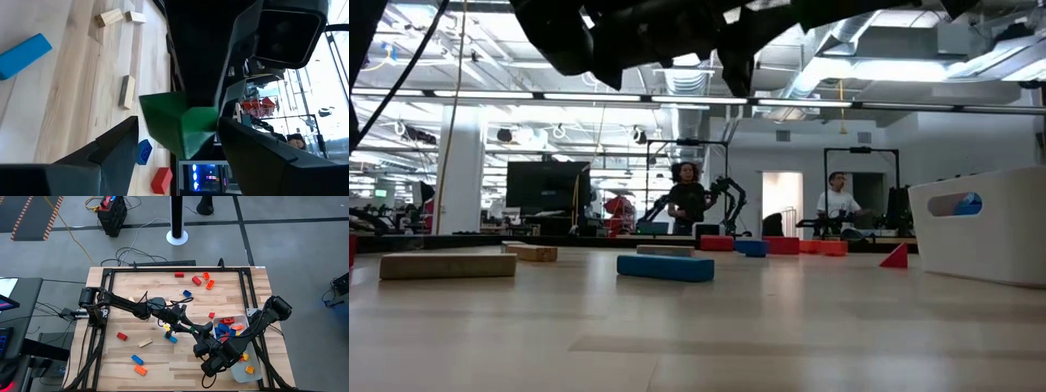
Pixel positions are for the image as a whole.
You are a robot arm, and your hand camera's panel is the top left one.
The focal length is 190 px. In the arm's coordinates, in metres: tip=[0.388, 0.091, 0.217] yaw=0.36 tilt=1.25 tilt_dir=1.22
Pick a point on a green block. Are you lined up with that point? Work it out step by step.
Green block: pixel (178, 121)
Going straight down, the gripper lands at: (184, 124)
Error right in the image ≈ -0.021 m
Error up in the image ≈ -0.006 m
Image right, in the arm's axes = (cos(yaw), sin(yaw)) = (cos(0.36), sin(0.36)) = (0.936, 0.352)
Image up, in the arm's axes = (-sin(yaw), cos(yaw)) = (-0.352, 0.936)
Move = error right × image right + error up × image up = -0.021 × (0.936, 0.352) + (-0.006) × (-0.352, 0.936) = (-0.018, -0.013) m
Target = tip + move = (0.388, 0.091) + (-0.018, -0.013) = (0.370, 0.078) m
Length of the move = √((-0.018)² + (-0.013)²) = 0.022 m
Lined up (within 0.02 m)? 0.022 ≥ 0.02, so no
